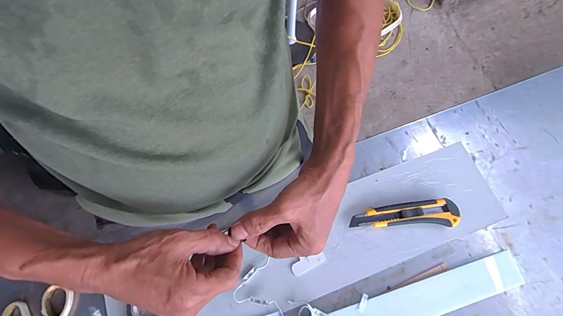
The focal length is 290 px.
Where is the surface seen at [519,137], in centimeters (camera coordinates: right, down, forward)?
(40.8, -3.5, 50.1)

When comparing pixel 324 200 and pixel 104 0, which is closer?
pixel 104 0

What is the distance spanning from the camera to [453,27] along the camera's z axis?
1.510 m

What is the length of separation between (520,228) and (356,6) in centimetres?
42.6

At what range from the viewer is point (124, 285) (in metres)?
0.243

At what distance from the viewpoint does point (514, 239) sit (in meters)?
0.449

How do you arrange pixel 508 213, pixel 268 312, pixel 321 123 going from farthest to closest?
1. pixel 508 213
2. pixel 268 312
3. pixel 321 123

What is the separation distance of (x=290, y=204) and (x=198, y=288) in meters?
0.106

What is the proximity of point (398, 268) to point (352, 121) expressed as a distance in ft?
0.869

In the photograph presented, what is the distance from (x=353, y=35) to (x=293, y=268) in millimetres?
322

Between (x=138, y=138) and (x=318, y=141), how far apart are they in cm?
17.4

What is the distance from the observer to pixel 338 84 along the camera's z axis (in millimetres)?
305

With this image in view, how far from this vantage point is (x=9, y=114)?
0.713ft

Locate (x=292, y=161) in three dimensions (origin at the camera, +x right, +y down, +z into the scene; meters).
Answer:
(0.017, 0.006, 0.464)

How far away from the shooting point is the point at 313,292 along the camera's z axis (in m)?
0.422

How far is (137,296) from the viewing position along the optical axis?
24.4 cm

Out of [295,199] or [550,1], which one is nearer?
[295,199]

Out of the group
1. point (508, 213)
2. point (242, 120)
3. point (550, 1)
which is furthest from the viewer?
point (550, 1)

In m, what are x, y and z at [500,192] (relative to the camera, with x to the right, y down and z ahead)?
(0.353, 0.056, 0.471)

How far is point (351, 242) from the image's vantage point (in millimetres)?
443

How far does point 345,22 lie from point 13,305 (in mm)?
580

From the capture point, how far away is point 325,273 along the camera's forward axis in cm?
43.0

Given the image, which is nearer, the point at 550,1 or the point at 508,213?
the point at 508,213
